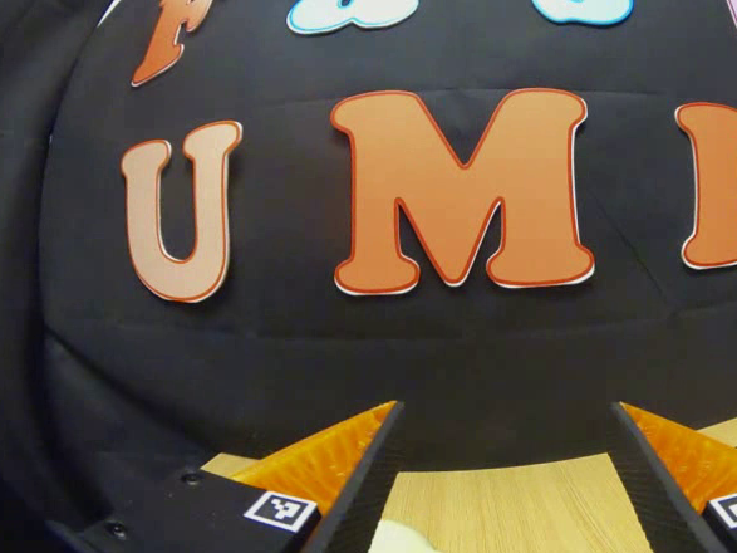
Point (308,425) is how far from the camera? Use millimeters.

657 millimeters

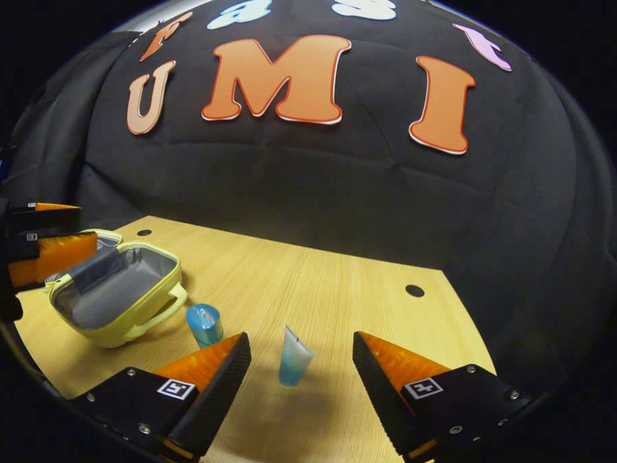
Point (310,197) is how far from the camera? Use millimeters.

539 millimeters

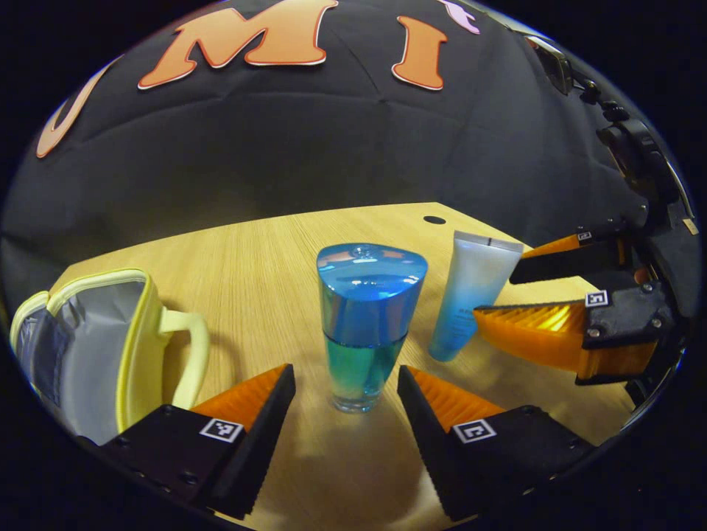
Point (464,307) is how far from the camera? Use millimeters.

157 millimeters

